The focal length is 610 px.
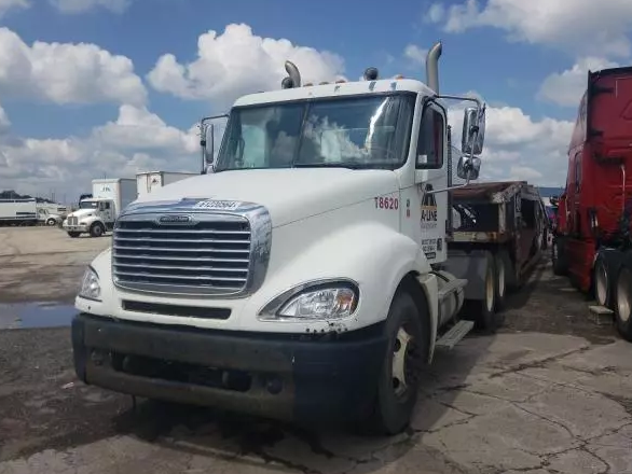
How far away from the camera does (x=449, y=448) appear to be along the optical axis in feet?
14.1

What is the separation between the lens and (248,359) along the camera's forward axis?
3696 mm

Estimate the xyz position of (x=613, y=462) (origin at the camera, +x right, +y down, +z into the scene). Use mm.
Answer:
(2007, 1526, 4051)

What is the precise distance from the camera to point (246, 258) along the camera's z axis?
390cm

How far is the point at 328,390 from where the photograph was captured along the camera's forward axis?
144 inches

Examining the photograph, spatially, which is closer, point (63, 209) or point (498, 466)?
point (498, 466)

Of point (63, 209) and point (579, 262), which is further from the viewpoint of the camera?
point (63, 209)

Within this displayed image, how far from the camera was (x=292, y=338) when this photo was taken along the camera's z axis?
371cm

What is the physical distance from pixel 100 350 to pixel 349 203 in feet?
6.84

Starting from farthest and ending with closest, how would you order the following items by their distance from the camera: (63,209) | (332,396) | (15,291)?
1. (63,209)
2. (15,291)
3. (332,396)

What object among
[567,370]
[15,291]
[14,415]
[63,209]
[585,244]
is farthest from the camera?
[63,209]

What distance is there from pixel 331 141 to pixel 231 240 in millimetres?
1800

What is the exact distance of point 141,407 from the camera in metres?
5.20

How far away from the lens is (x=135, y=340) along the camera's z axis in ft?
13.3

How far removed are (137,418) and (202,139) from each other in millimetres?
3054

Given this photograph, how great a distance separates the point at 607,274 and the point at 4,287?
1280 cm

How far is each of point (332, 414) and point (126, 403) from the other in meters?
2.45

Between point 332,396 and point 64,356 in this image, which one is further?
point 64,356

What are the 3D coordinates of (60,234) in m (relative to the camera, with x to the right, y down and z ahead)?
(-18.17, -0.19, 43.49)

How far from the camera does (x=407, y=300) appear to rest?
14.9 ft

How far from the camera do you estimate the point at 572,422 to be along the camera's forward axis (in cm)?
479

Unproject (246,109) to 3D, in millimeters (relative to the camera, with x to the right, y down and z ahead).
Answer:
(-695, -1279, 6097)

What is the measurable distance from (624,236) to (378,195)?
5.34 meters
